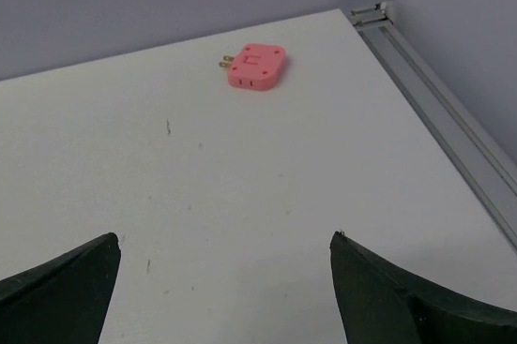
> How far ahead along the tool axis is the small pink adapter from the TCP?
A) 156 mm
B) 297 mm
B
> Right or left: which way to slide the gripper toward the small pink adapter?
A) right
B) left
A
